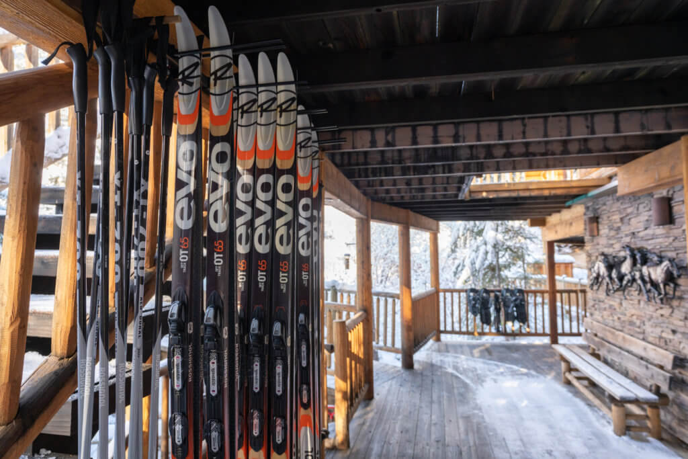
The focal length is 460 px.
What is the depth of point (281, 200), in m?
2.499
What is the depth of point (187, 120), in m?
2.144
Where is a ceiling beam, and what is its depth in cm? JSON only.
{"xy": [492, 153], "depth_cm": 434.8}
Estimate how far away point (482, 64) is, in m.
2.725
